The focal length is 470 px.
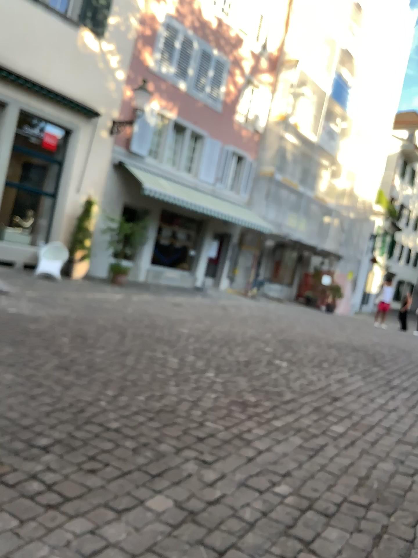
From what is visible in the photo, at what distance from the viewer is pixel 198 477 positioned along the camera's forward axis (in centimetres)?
259

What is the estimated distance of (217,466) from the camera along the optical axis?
276cm

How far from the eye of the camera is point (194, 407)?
12.5 feet

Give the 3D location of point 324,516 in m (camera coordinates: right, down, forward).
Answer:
(0.58, 1.22, 2.38)

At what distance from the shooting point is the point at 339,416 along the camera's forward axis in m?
4.15

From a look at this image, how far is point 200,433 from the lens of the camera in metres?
3.26

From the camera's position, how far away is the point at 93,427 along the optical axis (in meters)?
3.07

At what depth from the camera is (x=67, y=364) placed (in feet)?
14.8

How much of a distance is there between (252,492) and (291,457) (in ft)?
2.08

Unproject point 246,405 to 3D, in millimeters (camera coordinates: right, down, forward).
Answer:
(324, 1137, 4066)

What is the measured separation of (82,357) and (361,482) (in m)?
3.01

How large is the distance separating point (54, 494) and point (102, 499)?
0.22 m

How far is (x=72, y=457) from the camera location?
2.61m

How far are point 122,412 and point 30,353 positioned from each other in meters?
1.72

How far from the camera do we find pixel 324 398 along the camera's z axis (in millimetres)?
4680

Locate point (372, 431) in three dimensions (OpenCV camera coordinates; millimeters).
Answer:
(1332, 1287, 3842)
